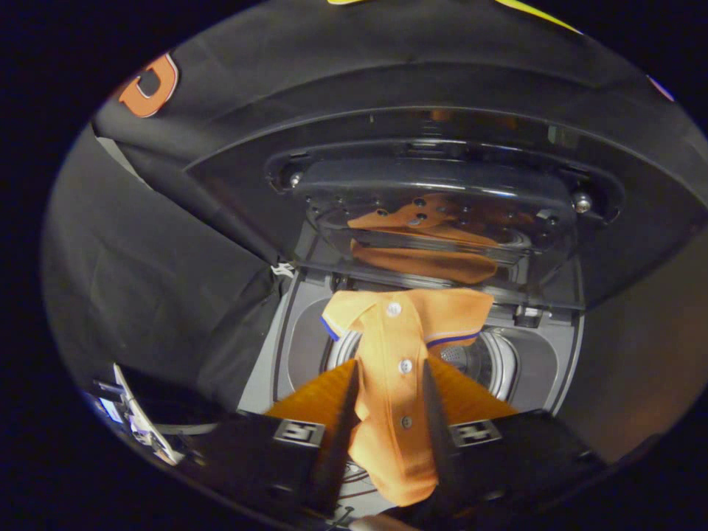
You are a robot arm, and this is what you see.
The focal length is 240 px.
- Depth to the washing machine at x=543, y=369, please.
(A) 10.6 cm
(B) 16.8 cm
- (B) 16.8 cm
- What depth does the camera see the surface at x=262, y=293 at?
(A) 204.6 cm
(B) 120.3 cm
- (B) 120.3 cm
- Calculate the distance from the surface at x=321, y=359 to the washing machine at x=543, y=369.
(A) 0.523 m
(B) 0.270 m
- (B) 0.270 m
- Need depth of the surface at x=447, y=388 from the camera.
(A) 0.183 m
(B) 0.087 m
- (B) 0.087 m
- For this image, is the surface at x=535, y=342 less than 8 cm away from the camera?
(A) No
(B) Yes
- (A) No
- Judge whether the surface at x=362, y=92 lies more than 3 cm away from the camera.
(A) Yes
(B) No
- (A) Yes
